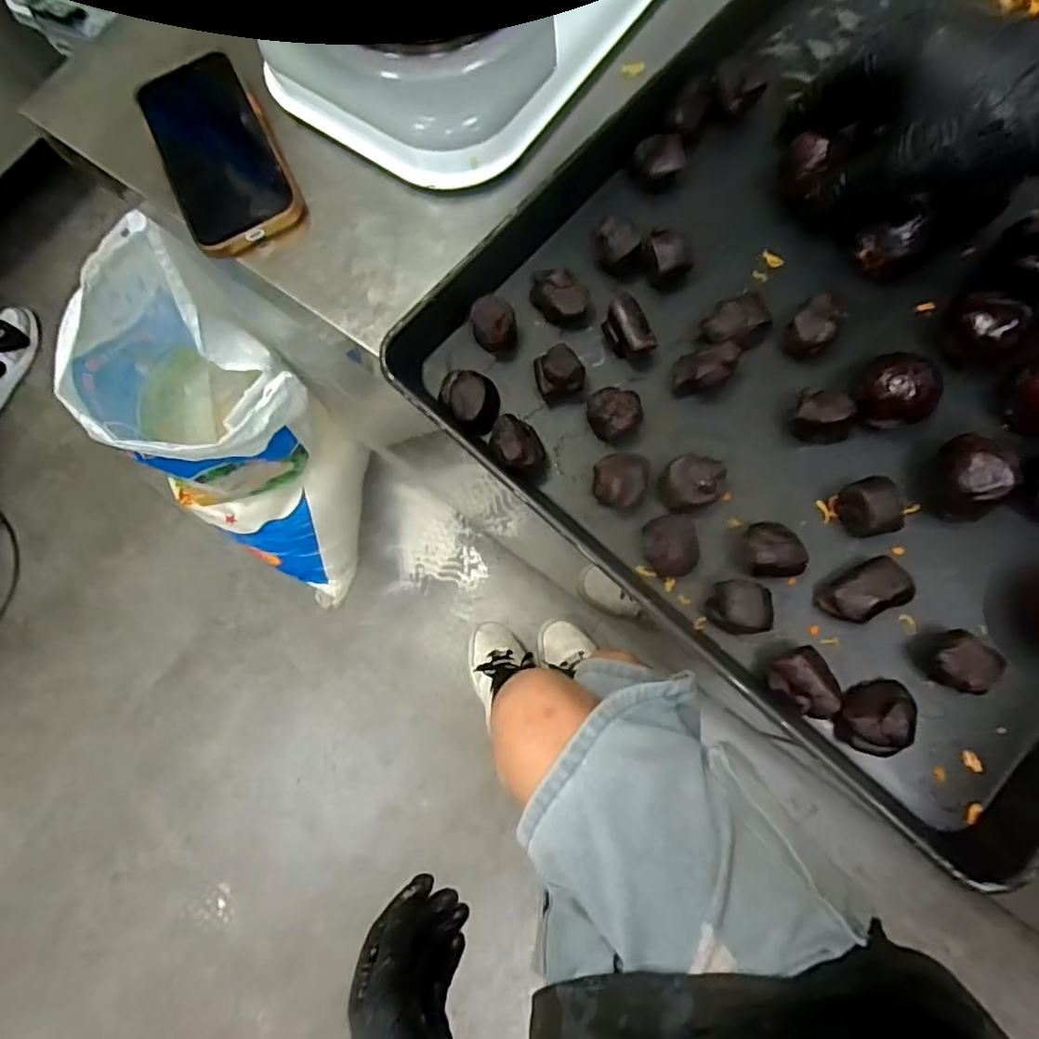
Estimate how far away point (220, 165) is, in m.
0.402
